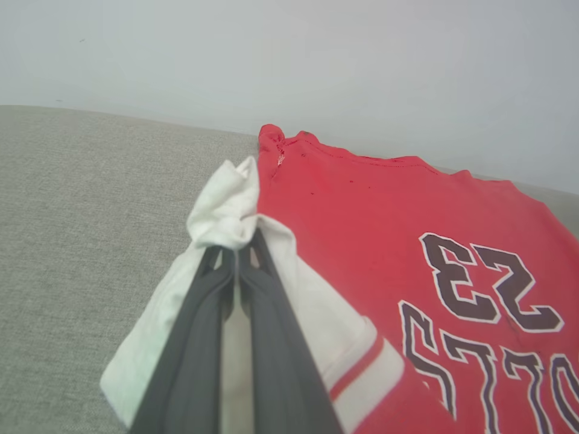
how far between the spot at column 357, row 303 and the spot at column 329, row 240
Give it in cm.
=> 5.6cm
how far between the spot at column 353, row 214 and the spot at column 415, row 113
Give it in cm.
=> 38.4cm
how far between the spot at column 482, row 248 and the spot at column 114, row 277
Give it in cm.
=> 30.3cm
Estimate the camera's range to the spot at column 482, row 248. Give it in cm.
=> 28.6cm
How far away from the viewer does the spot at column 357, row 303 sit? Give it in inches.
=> 8.0in
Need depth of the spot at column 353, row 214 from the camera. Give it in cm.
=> 27.6cm
